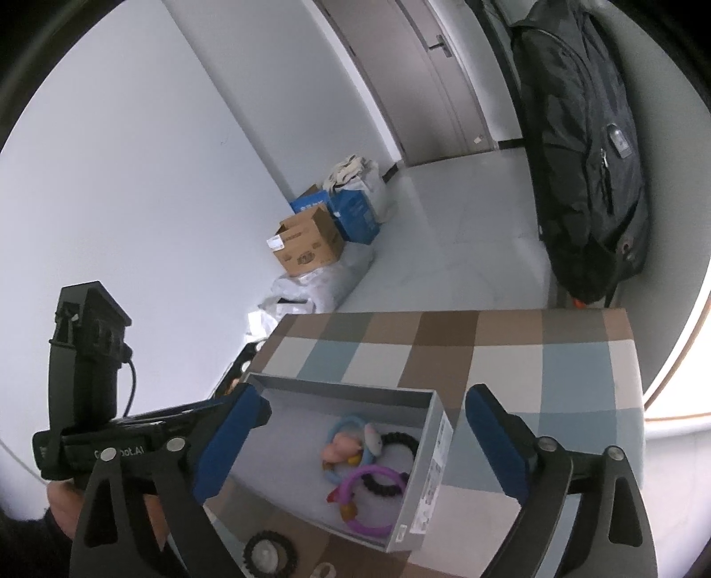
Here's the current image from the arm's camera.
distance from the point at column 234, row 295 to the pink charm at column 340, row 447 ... 1042 mm
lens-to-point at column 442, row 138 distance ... 1916 mm
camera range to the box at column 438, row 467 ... 151 mm
